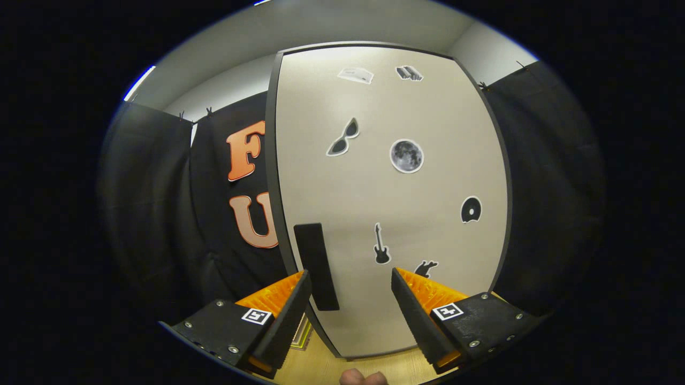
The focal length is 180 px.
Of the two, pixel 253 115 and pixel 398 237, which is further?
pixel 253 115

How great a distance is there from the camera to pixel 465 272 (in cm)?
21.3

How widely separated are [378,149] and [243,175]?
0.760 m

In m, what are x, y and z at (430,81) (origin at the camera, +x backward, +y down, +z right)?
(-0.194, -0.219, 0.134)

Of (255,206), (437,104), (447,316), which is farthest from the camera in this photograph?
(255,206)

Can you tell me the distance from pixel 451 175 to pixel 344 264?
0.641 feet

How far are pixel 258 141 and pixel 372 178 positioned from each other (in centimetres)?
77.2

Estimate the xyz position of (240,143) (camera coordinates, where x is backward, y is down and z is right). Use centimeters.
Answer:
(-75.3, -33.7, -56.0)

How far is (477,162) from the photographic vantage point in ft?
0.662

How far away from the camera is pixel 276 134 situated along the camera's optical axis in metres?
0.201

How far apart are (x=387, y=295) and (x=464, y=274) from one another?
0.442 ft

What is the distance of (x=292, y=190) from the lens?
0.671ft

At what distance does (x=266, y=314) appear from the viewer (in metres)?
0.067

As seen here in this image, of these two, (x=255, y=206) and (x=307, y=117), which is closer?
(x=307, y=117)

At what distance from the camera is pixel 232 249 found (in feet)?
2.400

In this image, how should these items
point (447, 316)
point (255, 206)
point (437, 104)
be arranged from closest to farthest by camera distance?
point (447, 316), point (437, 104), point (255, 206)

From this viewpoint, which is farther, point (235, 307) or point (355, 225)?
point (355, 225)

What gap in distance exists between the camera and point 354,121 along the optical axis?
0.655 feet

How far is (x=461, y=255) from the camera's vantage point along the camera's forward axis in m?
0.211

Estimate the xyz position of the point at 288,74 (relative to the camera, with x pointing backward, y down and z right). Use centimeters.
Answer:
(-19.4, -22.7, -9.3)

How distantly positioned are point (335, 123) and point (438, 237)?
0.217 meters

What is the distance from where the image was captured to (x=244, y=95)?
797 millimetres

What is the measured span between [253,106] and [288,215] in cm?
97.9
